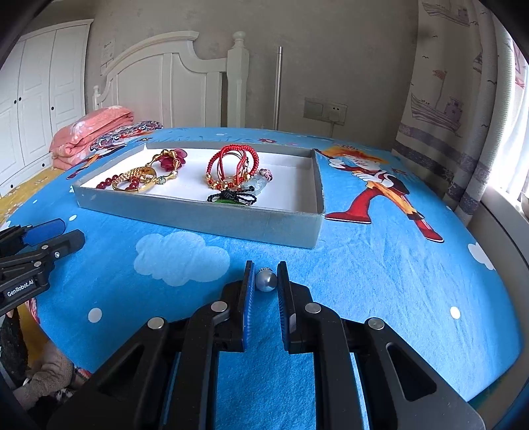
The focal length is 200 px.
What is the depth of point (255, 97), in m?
0.785
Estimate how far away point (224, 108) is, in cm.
83.1
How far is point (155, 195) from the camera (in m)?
0.149
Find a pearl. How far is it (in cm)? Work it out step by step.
Pixel: (265, 278)
Edge pixels: (266, 267), (266, 291)
Span in the image = 291 - 267 = 24 px
Actual span: about 1.5 cm
Distance = focal length * actual span / span in the image = 200 * 1.5 / 24 = 12.5 cm
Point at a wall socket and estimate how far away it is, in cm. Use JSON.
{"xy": [318, 109], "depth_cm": 72.6}
